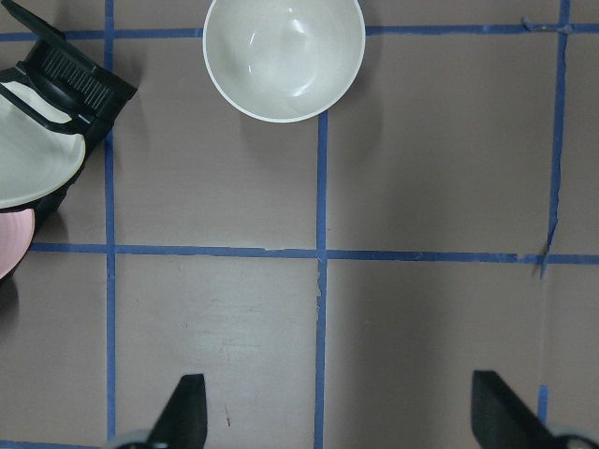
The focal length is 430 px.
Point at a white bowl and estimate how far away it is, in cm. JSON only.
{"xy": [284, 58], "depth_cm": 45.5}
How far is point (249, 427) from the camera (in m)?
0.492
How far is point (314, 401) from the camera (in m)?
0.484
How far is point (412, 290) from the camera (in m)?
0.468
